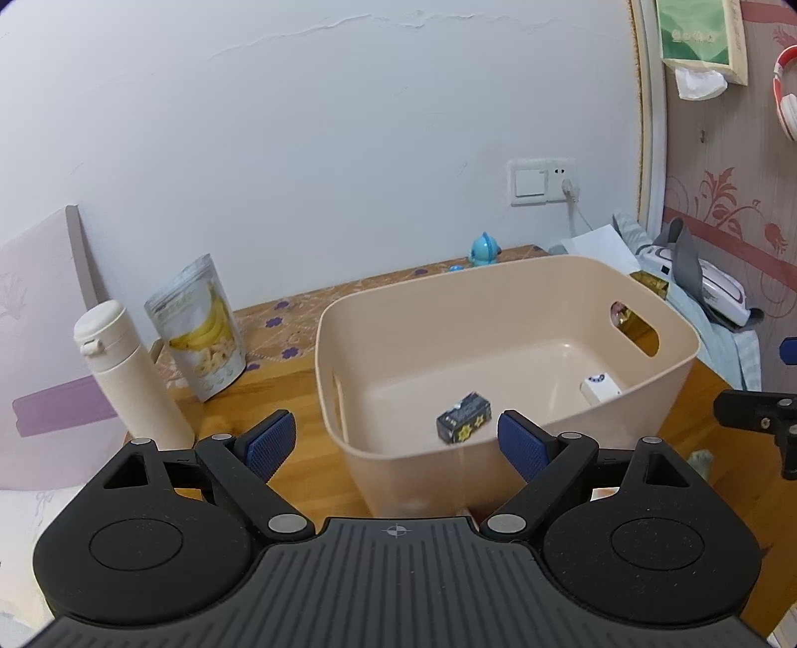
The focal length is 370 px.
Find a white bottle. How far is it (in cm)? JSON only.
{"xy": [109, 343], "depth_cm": 25.5}
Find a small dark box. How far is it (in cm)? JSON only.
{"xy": [471, 412], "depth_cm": 32.7}
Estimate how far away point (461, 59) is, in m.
0.510
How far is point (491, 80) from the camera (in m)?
0.539
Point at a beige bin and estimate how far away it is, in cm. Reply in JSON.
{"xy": [518, 334], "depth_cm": 40.7}
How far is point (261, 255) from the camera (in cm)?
59.9
